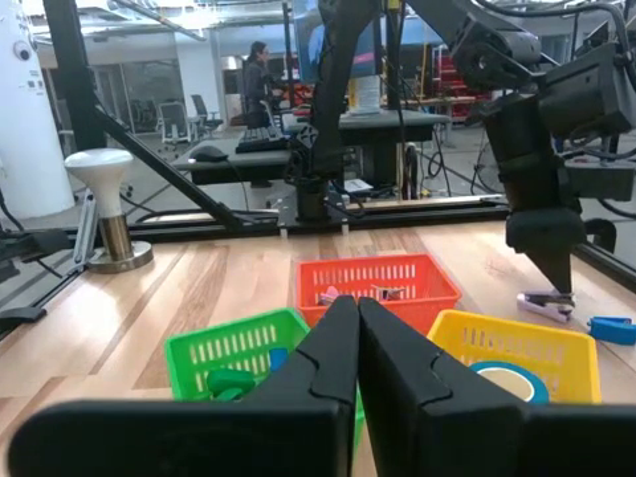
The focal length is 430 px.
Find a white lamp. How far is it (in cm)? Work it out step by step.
Location: (98, 166)
Endpoints: (96, 150), (122, 271)
Apparent size = sqrt((122 - 96)^2 + (271 - 150)^2) = 124 px
Real size ≈ 17.9 cm
Depth = focal length * real size / apparent size = 430 * 17.9 / 124 = 62.1 cm
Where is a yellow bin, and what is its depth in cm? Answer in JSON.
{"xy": [555, 351], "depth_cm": 32.8}
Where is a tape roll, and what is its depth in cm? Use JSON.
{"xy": [508, 375], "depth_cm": 33.0}
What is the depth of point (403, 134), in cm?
114.5
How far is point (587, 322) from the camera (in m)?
0.44
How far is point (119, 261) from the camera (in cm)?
64.9
